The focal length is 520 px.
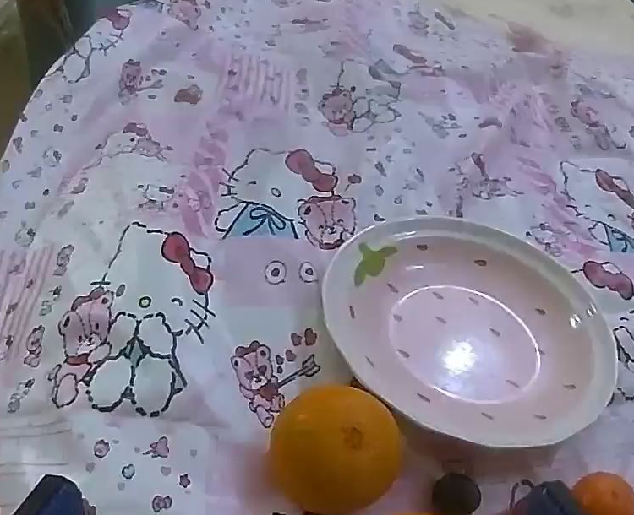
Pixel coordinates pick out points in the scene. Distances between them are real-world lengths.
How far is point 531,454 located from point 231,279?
0.702ft

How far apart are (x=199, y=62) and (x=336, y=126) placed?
16.8cm

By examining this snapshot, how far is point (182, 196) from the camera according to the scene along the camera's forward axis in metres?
0.37

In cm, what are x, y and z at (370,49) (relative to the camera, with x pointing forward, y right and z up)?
(63.4, 6.9, 27.1)

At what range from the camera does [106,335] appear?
10.80 inches

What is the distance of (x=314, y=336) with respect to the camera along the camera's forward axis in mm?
310

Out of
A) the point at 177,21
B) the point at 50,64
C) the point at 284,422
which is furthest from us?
the point at 177,21

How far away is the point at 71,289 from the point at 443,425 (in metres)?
0.24

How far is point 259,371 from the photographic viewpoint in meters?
0.29

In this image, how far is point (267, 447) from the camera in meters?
0.25

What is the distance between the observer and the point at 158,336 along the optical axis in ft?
0.89

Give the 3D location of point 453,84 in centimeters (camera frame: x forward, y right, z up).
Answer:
(60.6, 16.7, 21.7)

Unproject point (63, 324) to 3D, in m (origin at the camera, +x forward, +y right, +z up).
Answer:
(0.285, -0.152, -0.037)

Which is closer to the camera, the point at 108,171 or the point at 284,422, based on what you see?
the point at 284,422

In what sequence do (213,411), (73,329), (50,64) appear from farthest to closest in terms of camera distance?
(50,64), (73,329), (213,411)

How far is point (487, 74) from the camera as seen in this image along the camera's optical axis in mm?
616

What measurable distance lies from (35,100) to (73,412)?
1.000 ft

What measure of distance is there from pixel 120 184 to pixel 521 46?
27.22 inches

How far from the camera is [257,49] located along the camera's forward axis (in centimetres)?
60.2

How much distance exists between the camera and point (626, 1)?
3.615ft

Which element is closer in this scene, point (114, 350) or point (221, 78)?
point (114, 350)

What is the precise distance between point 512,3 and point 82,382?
48.05 inches
